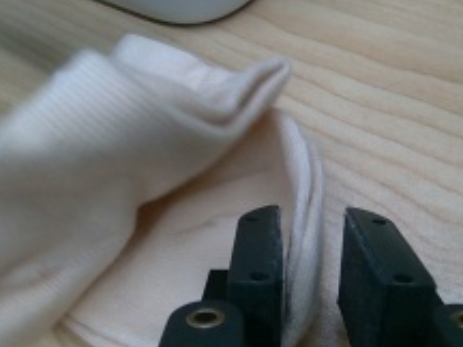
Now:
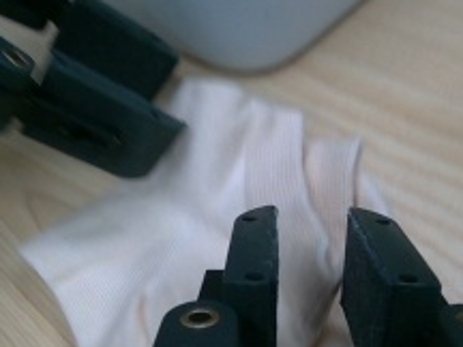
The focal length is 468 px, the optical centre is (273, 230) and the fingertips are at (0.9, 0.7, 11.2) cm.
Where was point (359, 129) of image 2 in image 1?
[315, 71]
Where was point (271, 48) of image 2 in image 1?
out of view
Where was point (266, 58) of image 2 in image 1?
[216, 10]
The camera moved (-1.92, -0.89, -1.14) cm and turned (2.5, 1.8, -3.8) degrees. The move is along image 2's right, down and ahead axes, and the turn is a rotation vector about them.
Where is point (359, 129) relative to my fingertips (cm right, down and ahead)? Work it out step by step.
Match in image 1: (315, 71)
Lens distortion: small
Without the rotation = (315, 71) rotated by (-2.5, -1.8, 3.8) degrees = (309, 96)
Shift in x = 309 - 359 = -50 px
Pixels from centre = 309 - 273 = 36 px
Depth = (focal length × move right - pixels from centre × move ahead) / shift = (468 × (-1.92) - 36 × (-1.14)) / (-50) = (-898.56 - (-41.04)) / (-50) = -857.52 / (-50) = 17.2 cm
Right of the camera = (x - centre x) × depth / focal length = (359 - 273) × 17.2 / 468 = 3.2 cm
Down from the camera = (y - centre y) × depth / focal length = (129 - 230) × 17.2 / 468 = -3.7 cm
Offset = (right, down, depth) - fingertips = (3.2, -3.7, 17.2) - (0.9, 0.7, 11.2) = (2.3, -4.4, 6.0) cm
Between the fingers? no
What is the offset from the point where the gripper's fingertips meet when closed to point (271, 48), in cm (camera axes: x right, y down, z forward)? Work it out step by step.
Match in image 1: out of view, so can't triangulate
Estimated depth ≈ 18.5 cm
Right of the camera = (x - centre x) × depth / focal length = (271 - 273) × 18.5 / 468 = -0.1 cm
Down from the camera = (y - centre y) × depth / focal length = (48 - 230) × 18.5 / 468 = -7.2 cm
Offset = (right, down, depth) - fingertips = (-0.1, -7.2, 18.5) - (0.9, 0.7, 11.2) = (-1.0, -7.9, 7.3) cm
Between the fingers? no
